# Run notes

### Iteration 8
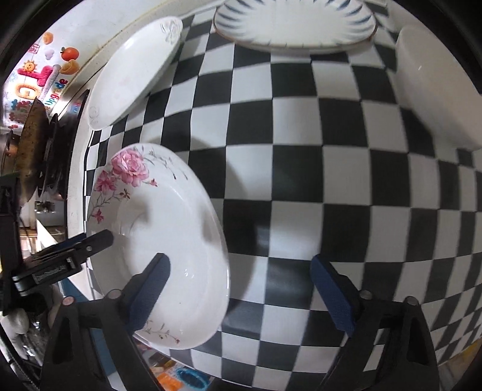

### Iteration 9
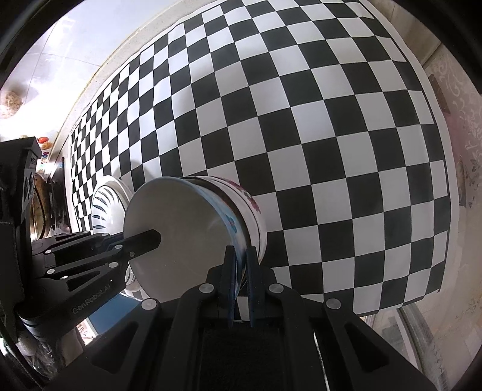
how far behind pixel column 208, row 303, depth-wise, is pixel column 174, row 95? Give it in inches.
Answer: 6.3 inches.
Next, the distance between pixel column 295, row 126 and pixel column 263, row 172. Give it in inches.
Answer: 2.5 inches.
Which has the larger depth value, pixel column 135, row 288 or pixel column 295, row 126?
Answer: Pixel column 135, row 288.
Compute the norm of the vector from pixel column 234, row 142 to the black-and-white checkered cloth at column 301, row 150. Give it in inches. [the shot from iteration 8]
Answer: 2.3 inches.
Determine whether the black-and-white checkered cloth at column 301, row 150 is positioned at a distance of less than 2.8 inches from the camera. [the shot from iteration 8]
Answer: No.
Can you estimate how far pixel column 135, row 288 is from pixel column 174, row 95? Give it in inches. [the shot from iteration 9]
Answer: 13.0 inches.
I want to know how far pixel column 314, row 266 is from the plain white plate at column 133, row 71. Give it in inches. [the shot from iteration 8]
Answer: 14.7 inches.
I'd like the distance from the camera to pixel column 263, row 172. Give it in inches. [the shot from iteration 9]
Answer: 8.2 inches.
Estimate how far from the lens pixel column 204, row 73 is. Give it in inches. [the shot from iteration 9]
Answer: 8.3 inches.
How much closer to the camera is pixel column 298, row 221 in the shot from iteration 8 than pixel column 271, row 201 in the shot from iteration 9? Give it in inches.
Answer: 2.6 inches.
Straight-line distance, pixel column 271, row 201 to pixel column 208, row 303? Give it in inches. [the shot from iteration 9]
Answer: 6.0 inches.
